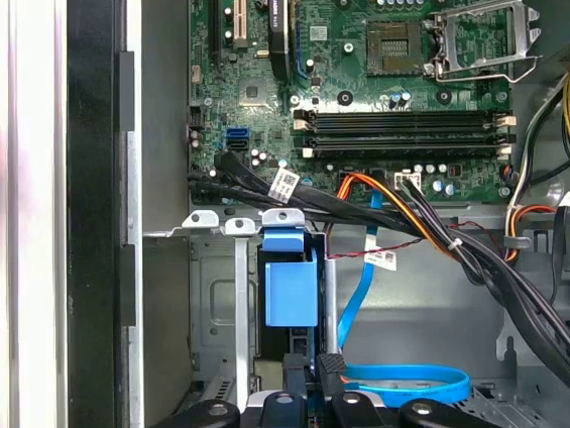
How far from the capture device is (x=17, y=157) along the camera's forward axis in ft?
1.09

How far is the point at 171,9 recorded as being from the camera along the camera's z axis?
0.26 metres

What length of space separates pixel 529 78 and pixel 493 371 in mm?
228

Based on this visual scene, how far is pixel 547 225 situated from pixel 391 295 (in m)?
0.12

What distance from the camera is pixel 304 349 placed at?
17.0cm

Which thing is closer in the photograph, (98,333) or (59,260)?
(98,333)

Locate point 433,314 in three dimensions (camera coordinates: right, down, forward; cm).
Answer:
(11.8, 8.0, 31.6)

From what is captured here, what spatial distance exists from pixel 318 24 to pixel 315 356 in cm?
25.1

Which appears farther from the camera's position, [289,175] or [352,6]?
[352,6]

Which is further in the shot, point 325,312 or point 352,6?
point 352,6

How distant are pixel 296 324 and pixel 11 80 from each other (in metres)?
0.33

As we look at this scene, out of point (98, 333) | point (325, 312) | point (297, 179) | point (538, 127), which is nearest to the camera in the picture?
point (98, 333)

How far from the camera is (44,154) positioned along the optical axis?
333mm

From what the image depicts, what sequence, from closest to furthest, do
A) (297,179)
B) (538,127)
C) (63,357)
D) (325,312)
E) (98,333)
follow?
(98,333), (325,312), (297,179), (538,127), (63,357)

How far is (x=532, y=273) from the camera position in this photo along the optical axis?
25.5cm

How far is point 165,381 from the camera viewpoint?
0.805 ft

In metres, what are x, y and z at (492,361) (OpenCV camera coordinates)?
(0.164, 0.117, 0.312)

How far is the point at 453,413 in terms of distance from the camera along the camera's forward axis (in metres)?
0.10

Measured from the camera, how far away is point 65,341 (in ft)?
1.07

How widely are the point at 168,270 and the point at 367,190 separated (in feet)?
0.49

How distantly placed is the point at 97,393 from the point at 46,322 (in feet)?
0.73

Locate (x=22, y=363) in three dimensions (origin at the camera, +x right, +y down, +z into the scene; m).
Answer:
(-0.219, 0.125, 0.329)

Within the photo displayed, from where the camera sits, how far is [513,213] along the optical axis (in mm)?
285
